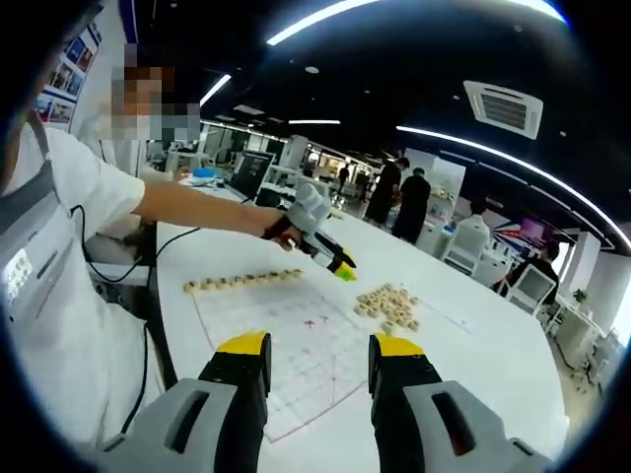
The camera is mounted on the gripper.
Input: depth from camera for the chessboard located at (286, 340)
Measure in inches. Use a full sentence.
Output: In this image, the depth of the chessboard located at (286, 340) is roughly 11.3 inches.
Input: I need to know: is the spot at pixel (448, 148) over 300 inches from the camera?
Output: No
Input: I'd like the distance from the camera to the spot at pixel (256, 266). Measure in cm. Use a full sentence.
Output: The estimated depth of the spot at pixel (256, 266) from the camera is 46.6 centimeters.
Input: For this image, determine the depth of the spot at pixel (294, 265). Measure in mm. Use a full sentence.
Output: The depth of the spot at pixel (294, 265) is 527 millimeters.
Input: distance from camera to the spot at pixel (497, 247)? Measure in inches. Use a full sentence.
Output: Looking through the camera, the spot at pixel (497, 247) is about 143.0 inches away.
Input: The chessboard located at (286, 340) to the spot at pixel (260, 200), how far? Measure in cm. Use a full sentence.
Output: From the chessboard located at (286, 340) to the spot at pixel (260, 200) it is 78.0 centimeters.
